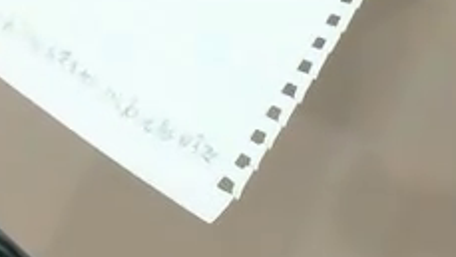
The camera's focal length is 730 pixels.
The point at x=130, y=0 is 171 mm above the work surface.
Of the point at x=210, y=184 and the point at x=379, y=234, the point at x=210, y=184 is higher.
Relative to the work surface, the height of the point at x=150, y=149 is 186 mm.
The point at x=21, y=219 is 0 mm above the work surface.
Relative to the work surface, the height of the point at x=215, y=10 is 165 mm.
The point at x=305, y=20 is 164 mm above the work surface.
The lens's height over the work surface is 371 mm.
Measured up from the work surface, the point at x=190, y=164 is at 187 mm.
